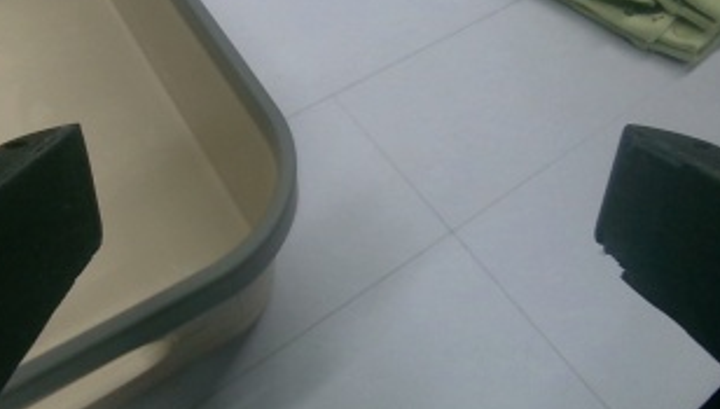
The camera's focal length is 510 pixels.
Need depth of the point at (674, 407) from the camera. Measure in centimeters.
20.6 cm
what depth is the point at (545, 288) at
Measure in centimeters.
22.3 cm
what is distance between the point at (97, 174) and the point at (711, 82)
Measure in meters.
0.324 m
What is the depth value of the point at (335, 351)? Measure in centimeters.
19.8 cm
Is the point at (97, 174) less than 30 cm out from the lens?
yep
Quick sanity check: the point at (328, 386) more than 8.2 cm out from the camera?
yep
